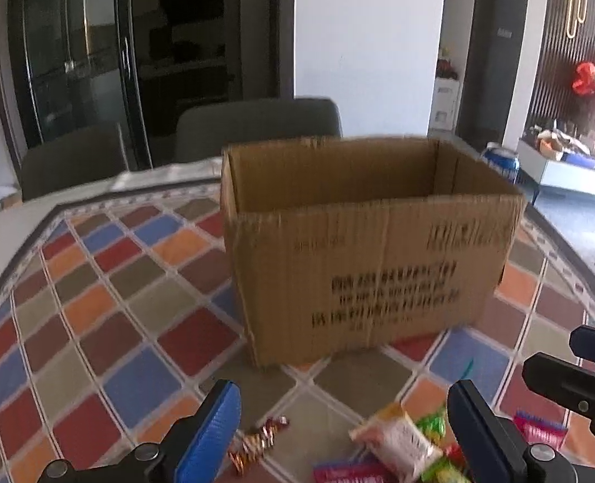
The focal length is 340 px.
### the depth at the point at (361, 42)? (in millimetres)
Approximately 1210 millimeters

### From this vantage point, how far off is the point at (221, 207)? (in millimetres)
Approximately 217 millimeters

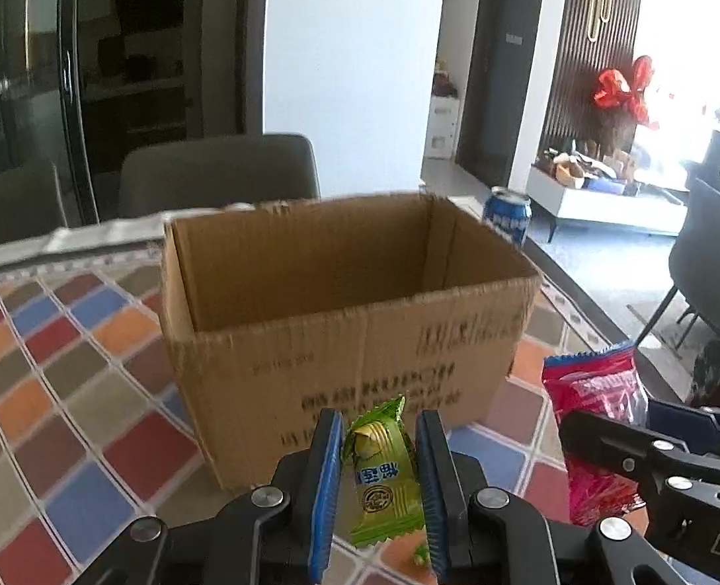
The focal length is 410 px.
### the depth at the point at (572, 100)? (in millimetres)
Approximately 2162 millimeters

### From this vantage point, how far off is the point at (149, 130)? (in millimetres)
Approximately 2768 millimeters

